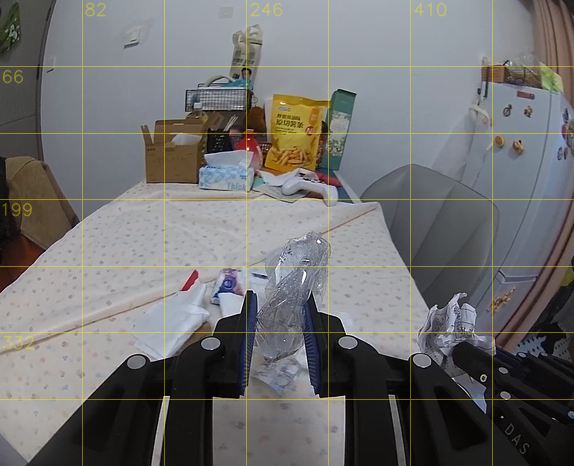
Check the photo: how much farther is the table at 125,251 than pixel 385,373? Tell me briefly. Just about 293 millimetres.
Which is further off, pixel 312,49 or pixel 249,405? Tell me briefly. Pixel 312,49 is farther.
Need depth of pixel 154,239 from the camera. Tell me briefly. 402 millimetres, roughly.
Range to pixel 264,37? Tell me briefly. The depth is 814 millimetres.
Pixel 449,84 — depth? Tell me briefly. I'd say 865 millimetres.
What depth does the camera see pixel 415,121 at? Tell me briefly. That's 986 millimetres.
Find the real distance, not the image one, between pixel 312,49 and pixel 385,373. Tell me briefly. Roughly 1149 millimetres.
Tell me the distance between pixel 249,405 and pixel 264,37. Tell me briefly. About 1190 millimetres, straight-line.
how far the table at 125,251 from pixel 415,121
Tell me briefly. Close to 1238 millimetres.
